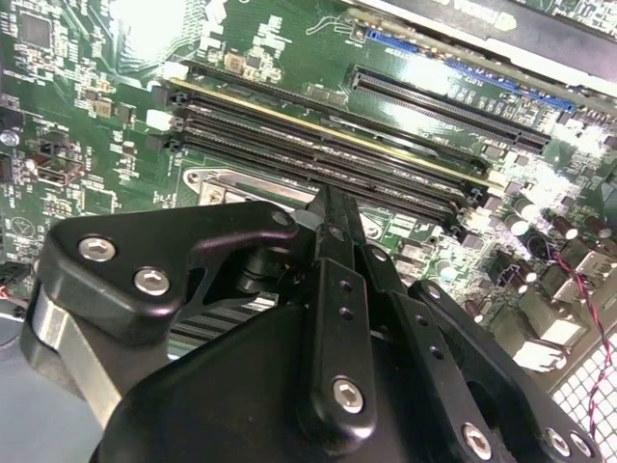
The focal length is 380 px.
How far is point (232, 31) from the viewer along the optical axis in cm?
15.7

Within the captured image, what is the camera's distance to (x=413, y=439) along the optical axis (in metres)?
0.07

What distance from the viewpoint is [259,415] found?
0.199 feet

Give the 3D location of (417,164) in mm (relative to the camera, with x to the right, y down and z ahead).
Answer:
(52, -30, 178)

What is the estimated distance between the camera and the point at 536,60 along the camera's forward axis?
9.4cm

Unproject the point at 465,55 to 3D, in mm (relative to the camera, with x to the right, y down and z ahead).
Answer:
(39, -43, 94)

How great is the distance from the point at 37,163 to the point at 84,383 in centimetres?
15.0

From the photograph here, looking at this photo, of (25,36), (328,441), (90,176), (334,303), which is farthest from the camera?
(90,176)

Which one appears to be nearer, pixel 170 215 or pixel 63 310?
pixel 63 310

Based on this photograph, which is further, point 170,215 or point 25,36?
point 25,36

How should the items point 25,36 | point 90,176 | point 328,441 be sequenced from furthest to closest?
point 90,176
point 25,36
point 328,441

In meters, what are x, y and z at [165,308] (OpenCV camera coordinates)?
(-0.025, 0.014, 0.067)

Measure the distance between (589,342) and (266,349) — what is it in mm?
193

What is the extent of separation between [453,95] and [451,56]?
0.250 ft

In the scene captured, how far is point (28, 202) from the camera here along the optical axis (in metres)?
0.20

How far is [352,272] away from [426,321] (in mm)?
22

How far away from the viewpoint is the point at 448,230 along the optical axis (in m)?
0.18

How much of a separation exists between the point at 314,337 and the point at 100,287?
39mm

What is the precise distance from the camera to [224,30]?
157 millimetres

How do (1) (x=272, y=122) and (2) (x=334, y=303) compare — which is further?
(1) (x=272, y=122)

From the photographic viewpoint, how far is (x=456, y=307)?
115 millimetres

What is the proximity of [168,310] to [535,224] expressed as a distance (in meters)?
0.19

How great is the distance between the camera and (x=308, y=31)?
0.511 ft
